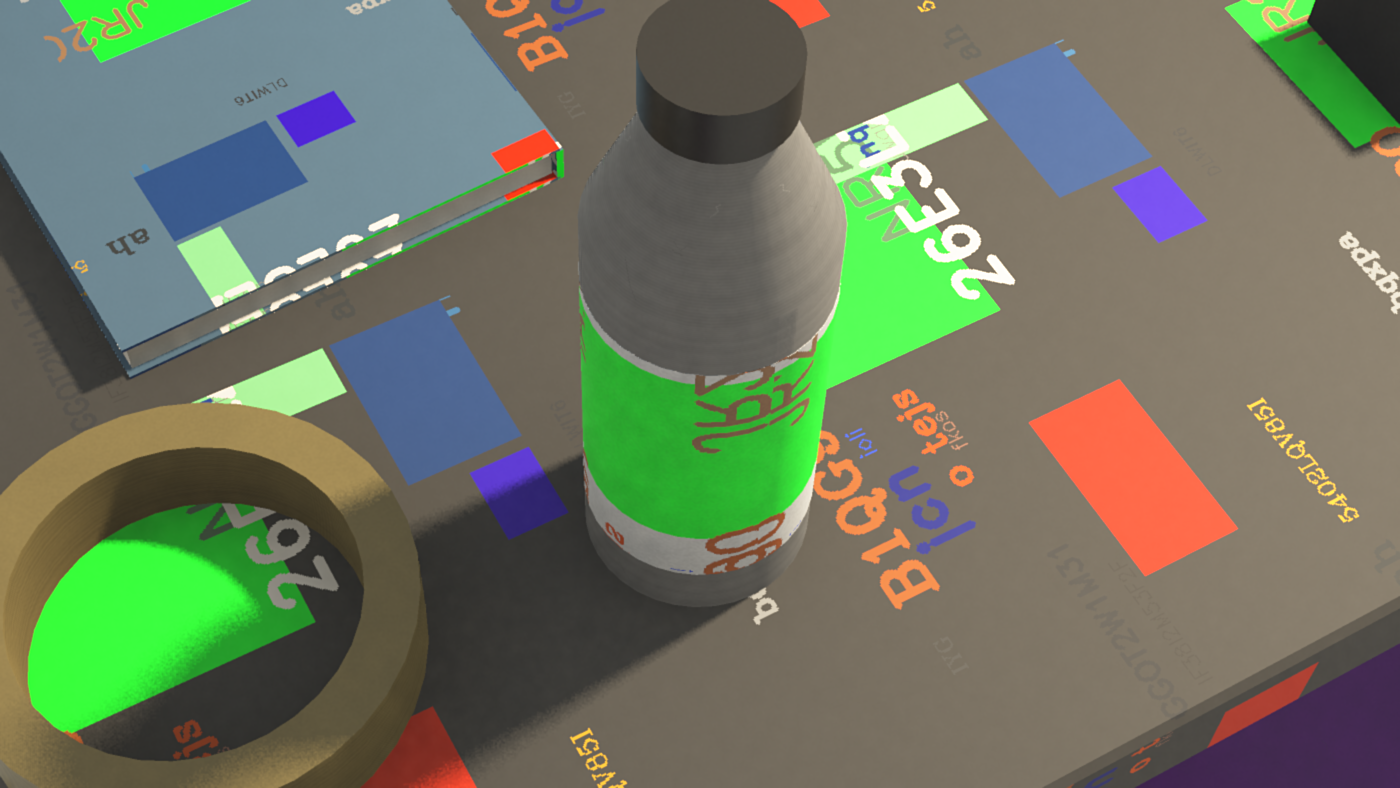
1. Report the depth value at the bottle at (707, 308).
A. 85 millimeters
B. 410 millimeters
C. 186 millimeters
B
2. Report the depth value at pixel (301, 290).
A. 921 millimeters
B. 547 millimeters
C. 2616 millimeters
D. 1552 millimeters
B
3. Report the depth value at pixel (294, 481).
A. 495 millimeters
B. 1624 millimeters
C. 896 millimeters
A
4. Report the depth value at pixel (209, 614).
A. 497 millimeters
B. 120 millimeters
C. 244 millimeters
A
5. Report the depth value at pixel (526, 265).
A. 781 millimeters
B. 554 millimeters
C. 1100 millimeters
B
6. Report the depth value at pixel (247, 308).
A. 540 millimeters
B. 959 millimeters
A
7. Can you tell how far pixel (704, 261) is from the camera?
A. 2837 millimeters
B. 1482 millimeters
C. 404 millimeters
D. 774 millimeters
C
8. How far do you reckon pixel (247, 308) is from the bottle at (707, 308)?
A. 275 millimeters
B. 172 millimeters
B
